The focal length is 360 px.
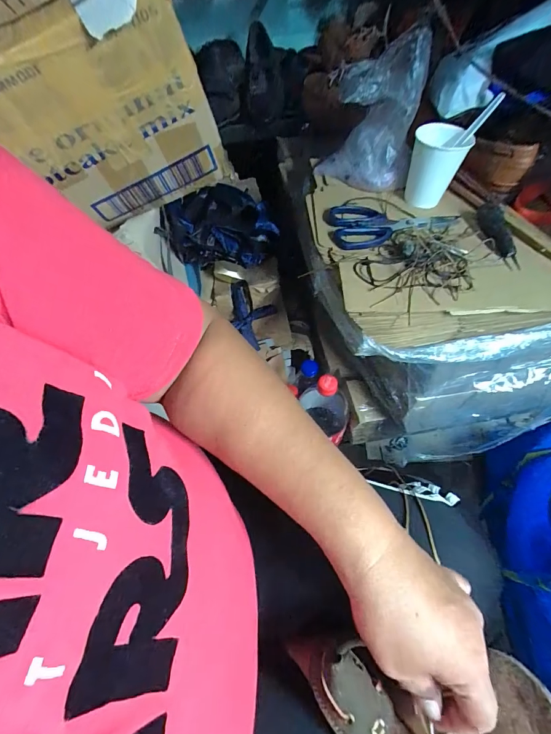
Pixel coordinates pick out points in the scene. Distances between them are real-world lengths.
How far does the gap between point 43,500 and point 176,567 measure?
72 mm

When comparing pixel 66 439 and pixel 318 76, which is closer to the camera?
pixel 66 439

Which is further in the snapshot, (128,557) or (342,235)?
(342,235)

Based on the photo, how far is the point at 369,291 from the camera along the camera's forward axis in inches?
16.72

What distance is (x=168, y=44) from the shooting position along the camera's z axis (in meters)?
0.324

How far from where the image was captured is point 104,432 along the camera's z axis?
0.159 meters

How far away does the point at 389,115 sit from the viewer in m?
0.479

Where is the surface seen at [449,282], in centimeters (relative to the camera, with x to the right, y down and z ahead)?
(20.9, -10.2, 43.0)

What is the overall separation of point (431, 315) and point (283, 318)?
274mm

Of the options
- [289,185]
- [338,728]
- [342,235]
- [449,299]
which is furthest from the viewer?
[289,185]

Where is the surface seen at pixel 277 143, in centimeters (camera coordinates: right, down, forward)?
(0.5, -47.3, 75.5)

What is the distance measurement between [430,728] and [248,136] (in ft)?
2.999

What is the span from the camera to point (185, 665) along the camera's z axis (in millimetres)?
168

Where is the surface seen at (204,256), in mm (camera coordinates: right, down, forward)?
(-119, -185, 596)

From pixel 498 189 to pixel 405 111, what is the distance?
0.172m

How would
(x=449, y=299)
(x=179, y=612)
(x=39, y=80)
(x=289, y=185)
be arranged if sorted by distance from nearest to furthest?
(x=179, y=612)
(x=39, y=80)
(x=449, y=299)
(x=289, y=185)

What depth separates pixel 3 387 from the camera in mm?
133

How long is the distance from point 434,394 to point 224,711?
43.6cm

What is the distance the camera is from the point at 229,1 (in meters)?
0.627

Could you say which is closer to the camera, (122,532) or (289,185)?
(122,532)

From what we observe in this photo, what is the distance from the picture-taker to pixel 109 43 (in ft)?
0.982

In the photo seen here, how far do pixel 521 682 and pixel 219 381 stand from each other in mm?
313

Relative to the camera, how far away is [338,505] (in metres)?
0.221
